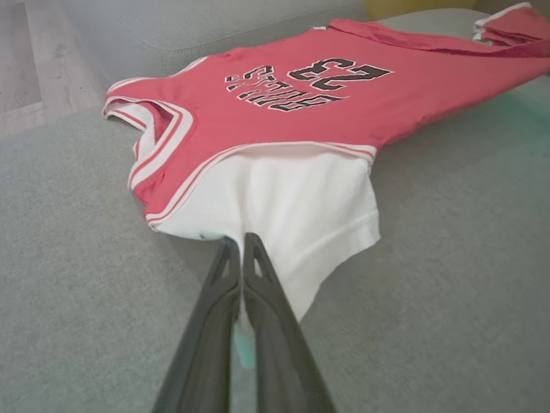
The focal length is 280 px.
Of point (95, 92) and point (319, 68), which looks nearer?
point (319, 68)

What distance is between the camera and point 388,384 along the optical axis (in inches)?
6.46

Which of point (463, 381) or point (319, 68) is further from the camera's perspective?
point (319, 68)

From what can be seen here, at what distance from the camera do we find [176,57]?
47.8 cm

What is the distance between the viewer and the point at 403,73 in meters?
0.327

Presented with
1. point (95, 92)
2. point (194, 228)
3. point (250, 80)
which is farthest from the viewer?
point (95, 92)

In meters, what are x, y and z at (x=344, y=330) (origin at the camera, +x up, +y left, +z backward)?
(-0.077, -0.043, -0.176)

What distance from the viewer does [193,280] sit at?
0.595 feet

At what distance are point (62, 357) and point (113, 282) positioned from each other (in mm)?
51

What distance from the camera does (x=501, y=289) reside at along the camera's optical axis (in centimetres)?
20.8

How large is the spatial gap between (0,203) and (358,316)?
0.299 meters

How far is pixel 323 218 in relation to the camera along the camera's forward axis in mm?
145

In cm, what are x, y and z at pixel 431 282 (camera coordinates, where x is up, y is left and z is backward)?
(-5.2, -10.7, -20.2)

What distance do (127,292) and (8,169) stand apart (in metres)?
0.195

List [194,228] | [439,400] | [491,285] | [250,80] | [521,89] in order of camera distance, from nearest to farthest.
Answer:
[194,228] → [439,400] → [491,285] → [250,80] → [521,89]

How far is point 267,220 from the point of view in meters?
0.135

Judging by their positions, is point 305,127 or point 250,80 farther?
point 250,80

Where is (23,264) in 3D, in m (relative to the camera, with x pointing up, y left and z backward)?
(-0.041, 0.181, -0.176)

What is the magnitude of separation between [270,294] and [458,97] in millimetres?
279

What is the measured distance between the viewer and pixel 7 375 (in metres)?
0.137

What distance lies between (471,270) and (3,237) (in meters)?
0.352

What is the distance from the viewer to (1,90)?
2.988 feet

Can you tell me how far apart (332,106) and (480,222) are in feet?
0.509
